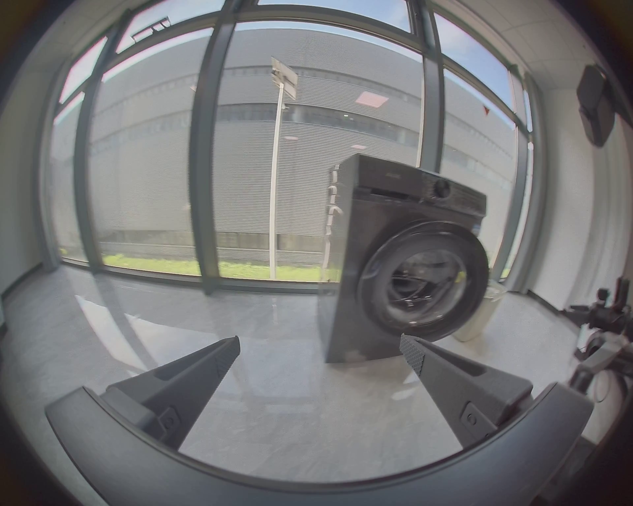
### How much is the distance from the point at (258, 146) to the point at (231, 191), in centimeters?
32.2 centimeters

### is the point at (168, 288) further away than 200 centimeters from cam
No

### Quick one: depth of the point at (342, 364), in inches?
27.3 inches

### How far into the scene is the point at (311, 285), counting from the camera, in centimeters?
122.5 centimeters

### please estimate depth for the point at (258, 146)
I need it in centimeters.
88.9 centimeters

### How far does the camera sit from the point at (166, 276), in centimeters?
107.6 centimeters

